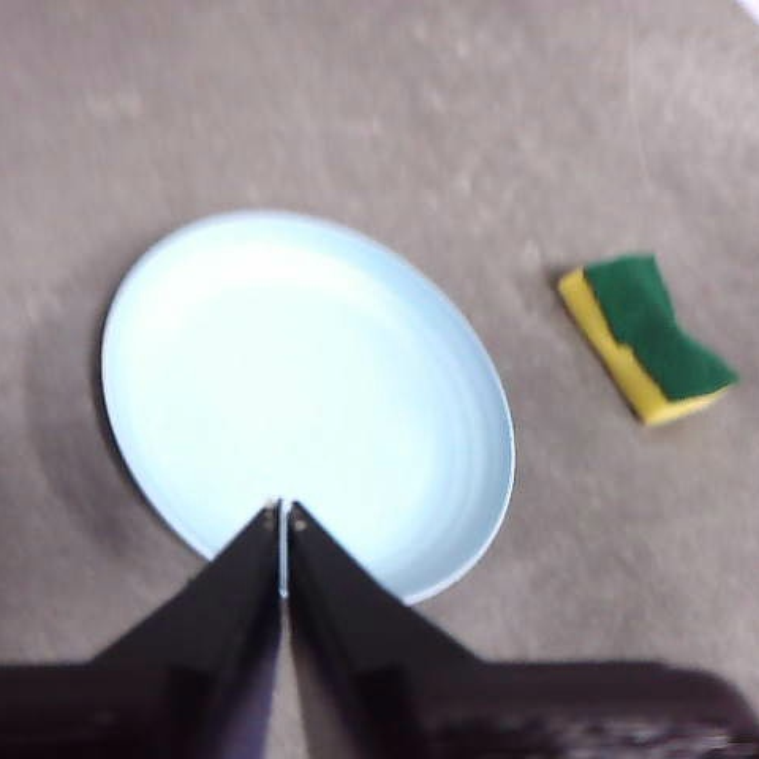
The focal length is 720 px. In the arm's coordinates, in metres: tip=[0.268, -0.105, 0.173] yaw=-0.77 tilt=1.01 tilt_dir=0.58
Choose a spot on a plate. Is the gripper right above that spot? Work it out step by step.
Plate: pixel (283, 362)
Spot straight below the gripper: (134, 701)
Offset right in the image ≈ 0.053 m
Offset up in the image ≈ 0.154 m
Image right, in the arm's axes = (cos(yaw), sin(yaw)) = (cos(-0.77), sin(-0.77)) = (0.718, -0.696)
Image up, in the arm's axes = (-sin(yaw), cos(yaw)) = (0.696, 0.718)
Move = offset right * image right + offset up * image up = 0.053 * (0.718, -0.696) + 0.154 * (0.696, 0.718) = (0.145, 0.074) m
Target = tip + move = (0.268, -0.105) + (0.145, 0.074) = (0.413, -0.031) m
Distance to move = sqrt(0.145^2 + 0.074^2) = 0.163 m
Lined up (within 0.02 m)? 0.163 >= 0.02, so no
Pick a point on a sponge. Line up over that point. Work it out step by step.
Sponge: pixel (668, 375)
Spot straight below the gripper: (134, 701)
Offset right in the image ≈ 0.279 m
Offset up in the image ≈ 0.187 m
Image right, in the arm's axes = (cos(yaw), sin(yaw)) = (cos(-0.77), sin(-0.77)) = (0.718, -0.696)
Image up, in the arm's axes = (-sin(yaw), cos(yaw)) = (0.696, 0.718)
Move = offset right * image right + offset up * image up = 0.279 * (0.718, -0.696) + 0.187 * (0.696, 0.718) = (0.330, -0.060) m
Target = tip + move = (0.268, -0.105) + (0.330, -0.060) = (0.598, -0.165) m
Distance to move = sqrt(0.330^2 + (-0.060)^2) = 0.335 m
Lined up before moving (within 0.02 m)? 0.335 >= 0.02, so no
